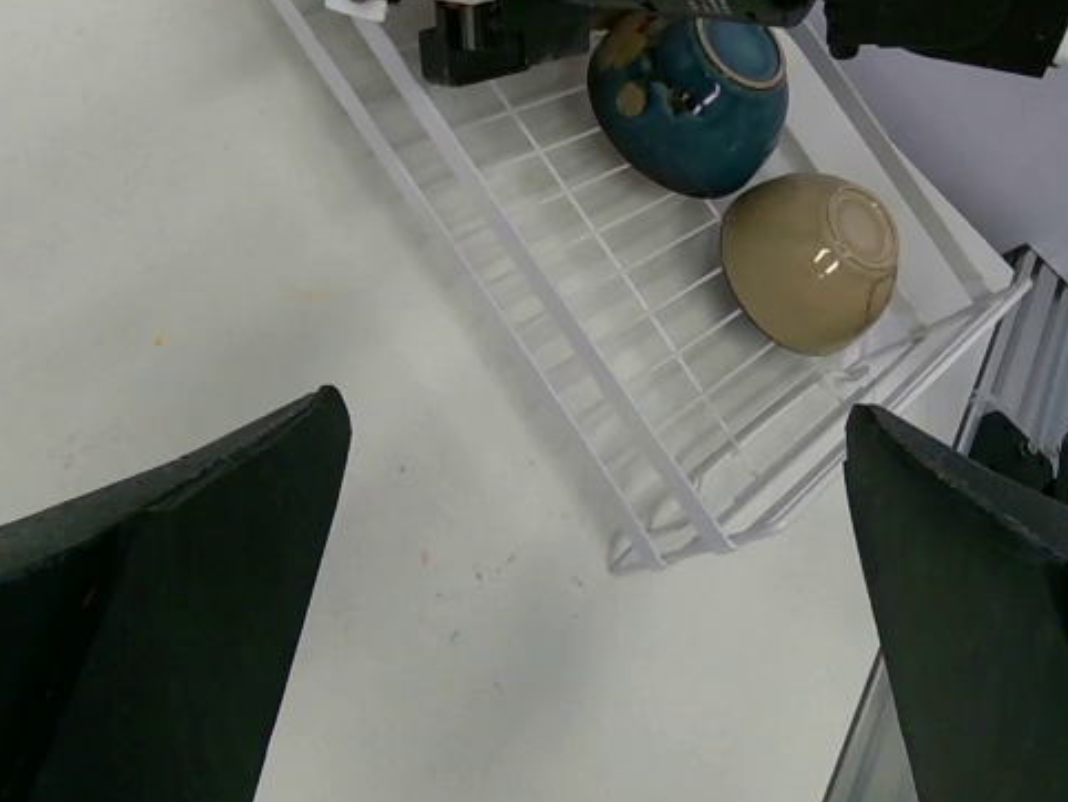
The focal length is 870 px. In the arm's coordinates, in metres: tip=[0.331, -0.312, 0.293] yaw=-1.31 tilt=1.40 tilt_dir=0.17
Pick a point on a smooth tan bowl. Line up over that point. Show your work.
Smooth tan bowl: at (805, 238)
Going straight down, the gripper lands at: (300, 629)
Error right in the image ≈ 0.208 m
Error up in the image ≈ 0.209 m
Image right, in the arm's axes = (cos(yaw), sin(yaw)) = (cos(-1.31), sin(-1.31)) = (0.258, -0.966)
Image up, in the arm's axes = (-sin(yaw), cos(yaw)) = (0.966, 0.258)
Move = error right × image right + error up × image up = 0.208 × (0.258, -0.966) + 0.209 × (0.966, 0.258) = (0.256, -0.147) m
Target = tip + move = (0.331, -0.312) + (0.256, -0.147) = (0.587, -0.459) m
Distance to move = √(0.256² + (-0.147)²) = 0.295 m
Lined up already (within 0.02 m)? 0.295 ≥ 0.02, so no
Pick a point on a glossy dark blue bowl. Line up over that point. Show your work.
Glossy dark blue bowl: at (687, 94)
Going straight down, the gripper lands at: (300, 629)
Error right in the image ≈ 0.129 m
Error up in the image ≈ 0.270 m
Image right, in the arm's axes = (cos(yaw), sin(yaw)) = (cos(-1.31), sin(-1.31)) = (0.258, -0.966)
Image up, in the arm's axes = (-sin(yaw), cos(yaw)) = (0.966, 0.258)
Move = error right × image right + error up × image up = 0.129 × (0.258, -0.966) + 0.270 × (0.966, 0.258) = (0.294, -0.055) m
Target = tip + move = (0.331, -0.312) + (0.294, -0.055) = (0.625, -0.367) m
Distance to move = √(0.294² + (-0.055)²) = 0.299 m
Lined up already (within 0.02 m)? 0.299 ≥ 0.02, so no
